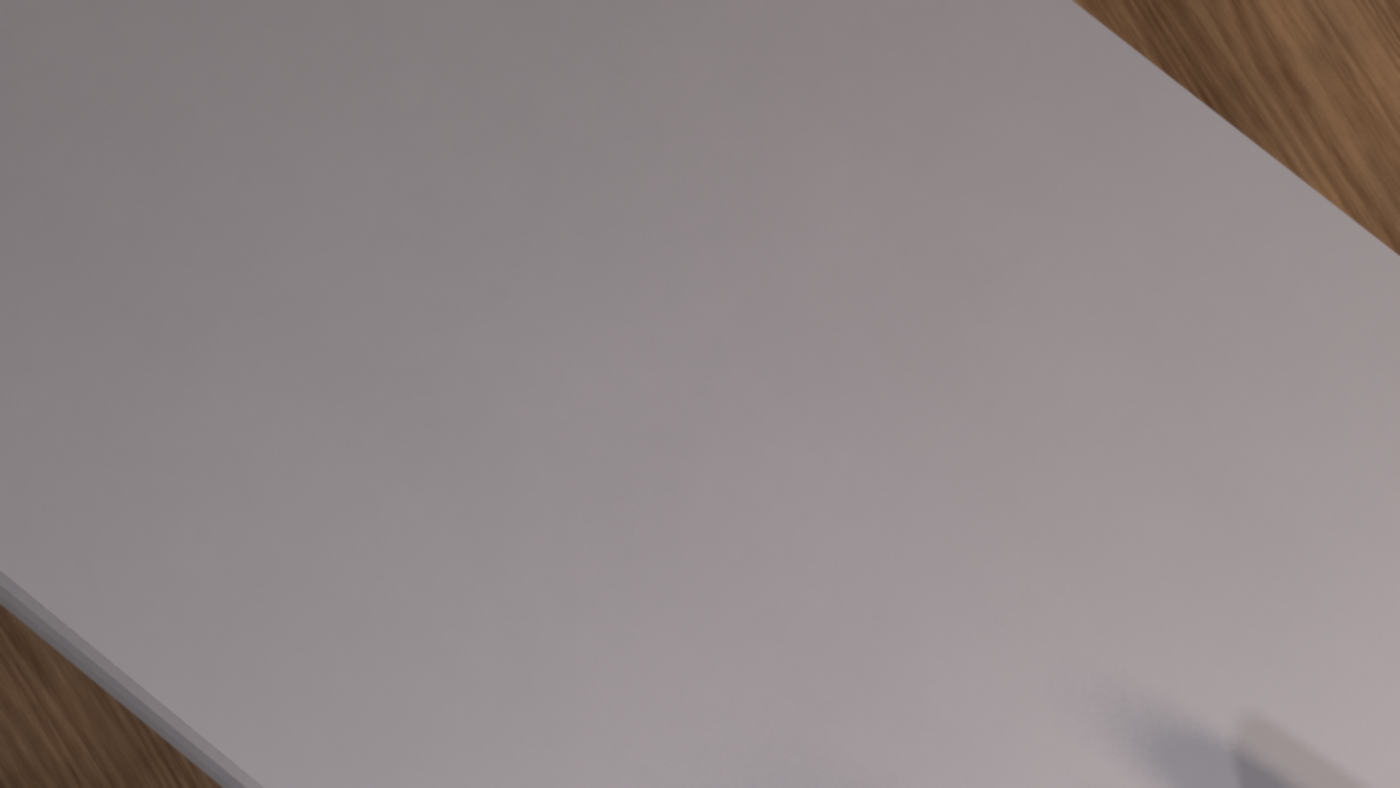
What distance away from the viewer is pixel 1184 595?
0.96 metres

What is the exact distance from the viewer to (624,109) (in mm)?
981

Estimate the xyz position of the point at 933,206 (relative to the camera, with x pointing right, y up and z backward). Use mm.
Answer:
(47, 38, -978)

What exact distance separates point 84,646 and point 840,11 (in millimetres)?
266

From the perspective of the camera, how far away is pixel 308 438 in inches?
38.18

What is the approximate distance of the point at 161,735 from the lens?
147.2 cm

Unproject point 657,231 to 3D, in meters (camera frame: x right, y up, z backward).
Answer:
(-0.009, 0.033, -0.977)

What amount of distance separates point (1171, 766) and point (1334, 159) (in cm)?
58.0

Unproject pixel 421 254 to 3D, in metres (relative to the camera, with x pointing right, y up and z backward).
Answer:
(-0.056, 0.028, -0.976)

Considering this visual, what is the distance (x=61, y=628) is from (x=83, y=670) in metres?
0.34

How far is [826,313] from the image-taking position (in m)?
0.97

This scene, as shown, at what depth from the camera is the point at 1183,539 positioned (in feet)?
3.17

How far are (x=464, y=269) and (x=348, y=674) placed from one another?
85 millimetres

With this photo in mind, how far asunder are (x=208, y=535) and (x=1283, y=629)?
0.705ft

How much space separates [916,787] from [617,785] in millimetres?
59

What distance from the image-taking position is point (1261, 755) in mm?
958

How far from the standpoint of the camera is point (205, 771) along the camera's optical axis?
147.0 centimetres

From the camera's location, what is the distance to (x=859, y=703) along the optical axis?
96.0cm
